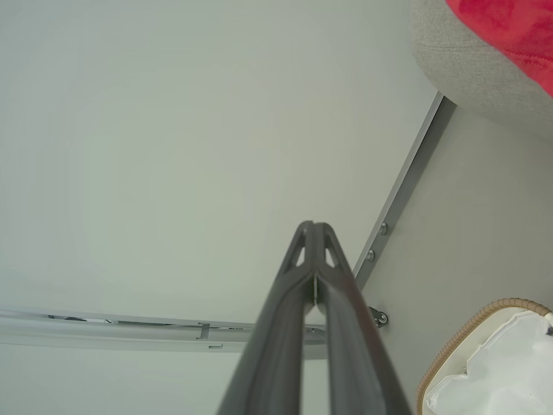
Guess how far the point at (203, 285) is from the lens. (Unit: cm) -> 81.0 cm
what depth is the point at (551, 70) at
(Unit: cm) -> 14.5 cm
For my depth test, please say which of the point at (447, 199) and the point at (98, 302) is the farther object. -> the point at (98, 302)
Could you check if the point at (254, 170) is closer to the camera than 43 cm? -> no
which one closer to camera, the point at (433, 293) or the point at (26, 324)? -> the point at (433, 293)
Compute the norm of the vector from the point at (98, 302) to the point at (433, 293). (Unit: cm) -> 85.8 cm
